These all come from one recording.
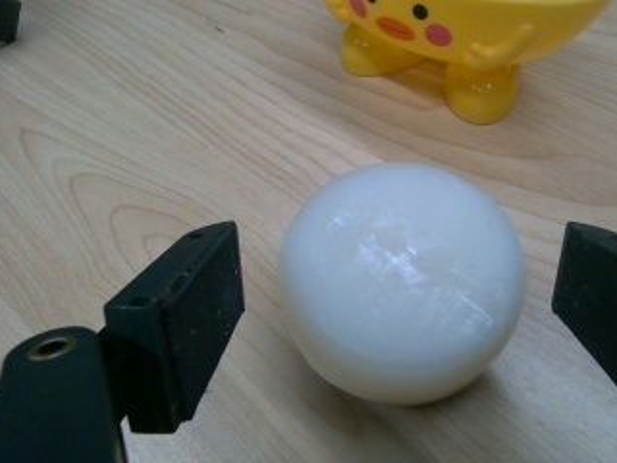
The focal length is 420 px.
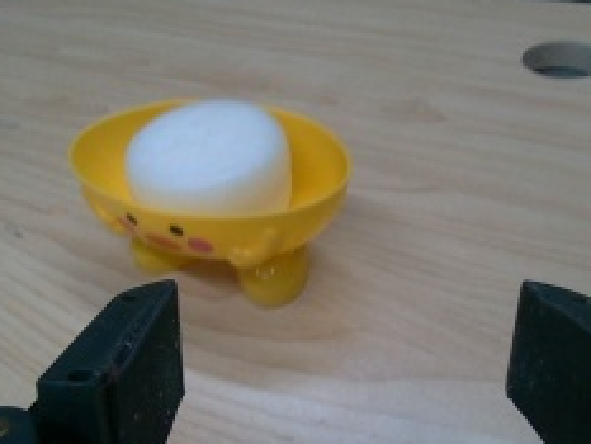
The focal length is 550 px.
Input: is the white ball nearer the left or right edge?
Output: left
